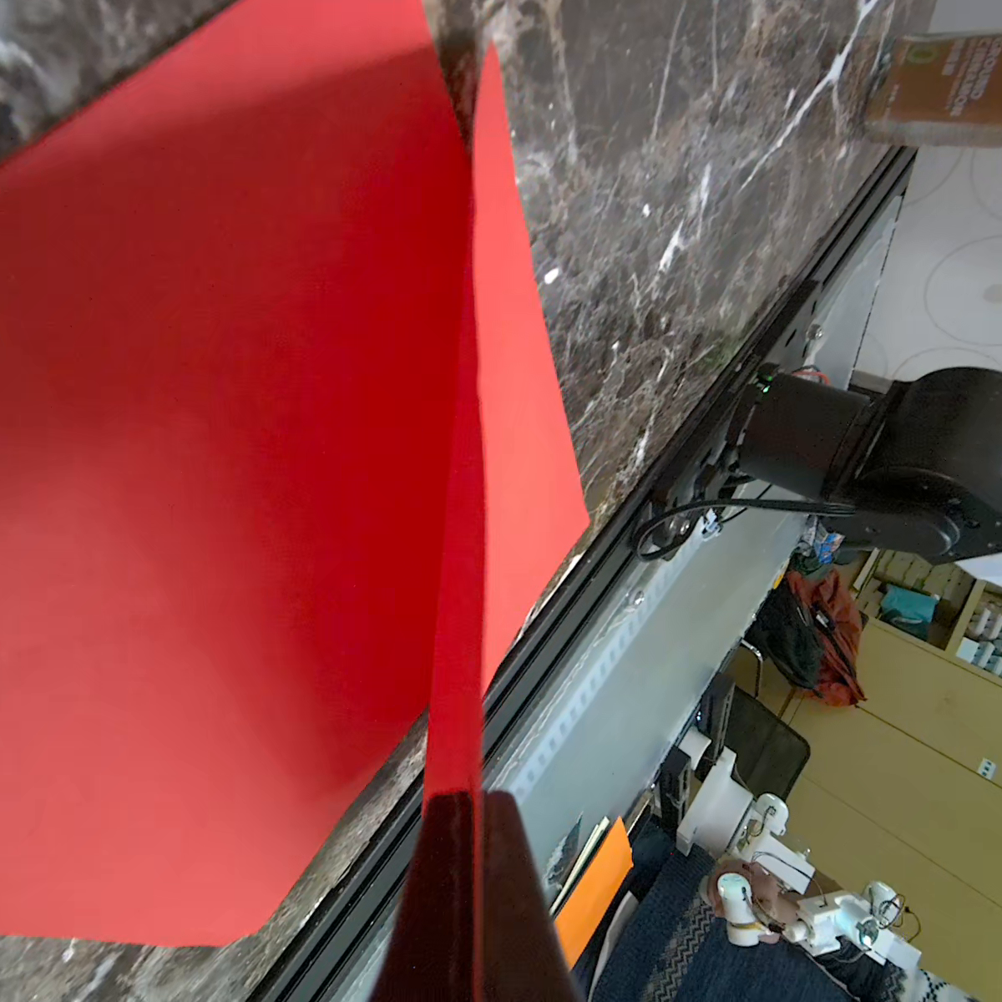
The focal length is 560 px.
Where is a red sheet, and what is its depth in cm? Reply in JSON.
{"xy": [88, 544], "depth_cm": 10.7}
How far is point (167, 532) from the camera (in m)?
0.12
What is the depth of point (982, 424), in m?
0.27
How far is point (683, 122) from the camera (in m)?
0.20
